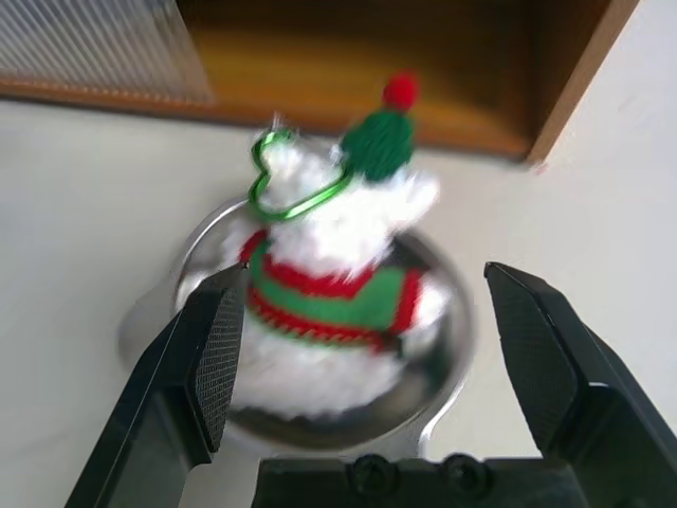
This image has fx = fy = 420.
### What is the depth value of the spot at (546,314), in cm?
Roughly 8.0cm.

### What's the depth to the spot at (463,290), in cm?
The camera is 19.7cm from the spot at (463,290).

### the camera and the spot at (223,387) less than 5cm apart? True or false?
False.

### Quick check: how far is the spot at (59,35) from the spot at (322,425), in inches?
My estimate is 11.2in.

